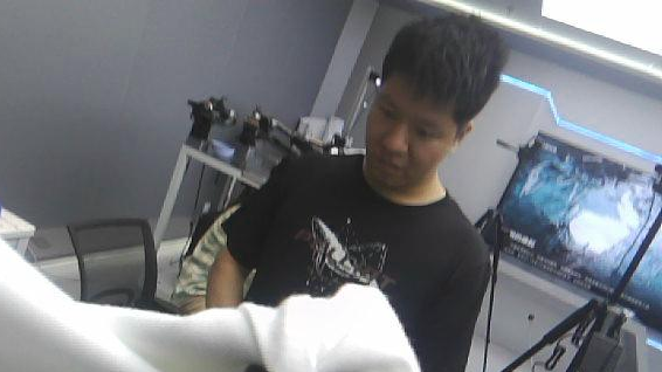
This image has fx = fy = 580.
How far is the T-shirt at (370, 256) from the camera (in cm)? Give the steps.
True size: about 45.7 cm
Edges: (244, 201), (479, 304)
Size in the image = sqrt((479 - 244)^2 + (304 - 201)^2) = 257 px
Depth = focal length * true size / size in the image = 580 * 45.7 / 257 = 103.1 cm
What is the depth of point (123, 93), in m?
3.463
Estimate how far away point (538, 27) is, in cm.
491.2
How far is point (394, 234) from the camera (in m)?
0.949
